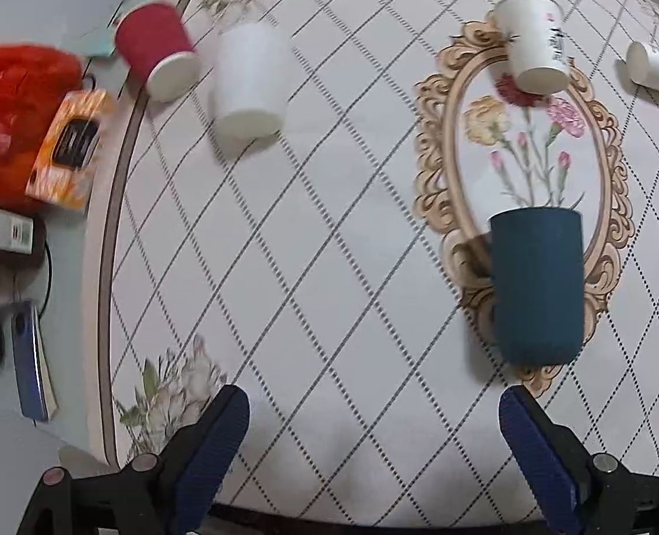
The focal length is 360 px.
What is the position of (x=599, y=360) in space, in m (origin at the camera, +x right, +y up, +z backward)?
(0.226, -0.076, -0.231)

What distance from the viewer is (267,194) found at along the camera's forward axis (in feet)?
0.983

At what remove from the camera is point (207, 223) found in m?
0.307

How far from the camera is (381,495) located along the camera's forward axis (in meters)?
0.249

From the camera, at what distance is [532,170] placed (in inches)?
10.35

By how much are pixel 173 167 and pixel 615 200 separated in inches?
16.56

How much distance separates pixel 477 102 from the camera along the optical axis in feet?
0.913

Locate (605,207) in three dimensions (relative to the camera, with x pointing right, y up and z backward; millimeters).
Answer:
(243, 59, -247)

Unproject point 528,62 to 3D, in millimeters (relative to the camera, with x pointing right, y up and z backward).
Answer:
(161, 179, -233)

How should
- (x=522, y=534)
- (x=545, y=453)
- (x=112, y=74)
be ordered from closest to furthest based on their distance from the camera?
1. (x=545, y=453)
2. (x=522, y=534)
3. (x=112, y=74)

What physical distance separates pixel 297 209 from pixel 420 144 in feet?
0.384

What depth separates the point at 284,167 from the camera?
0.985 feet

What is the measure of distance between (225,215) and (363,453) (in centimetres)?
23.1

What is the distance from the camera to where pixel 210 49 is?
1.116 feet

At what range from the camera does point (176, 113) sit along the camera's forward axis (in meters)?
0.333

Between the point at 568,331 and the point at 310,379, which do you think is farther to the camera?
the point at 310,379

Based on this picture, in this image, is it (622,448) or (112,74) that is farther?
(112,74)

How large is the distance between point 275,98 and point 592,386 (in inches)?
14.06

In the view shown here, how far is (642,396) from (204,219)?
43.6 centimetres

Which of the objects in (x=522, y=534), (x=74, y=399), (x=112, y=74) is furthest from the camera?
(x=112, y=74)

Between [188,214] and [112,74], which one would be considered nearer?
[188,214]

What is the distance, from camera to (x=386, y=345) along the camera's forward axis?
0.266m

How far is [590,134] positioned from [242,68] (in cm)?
31.8
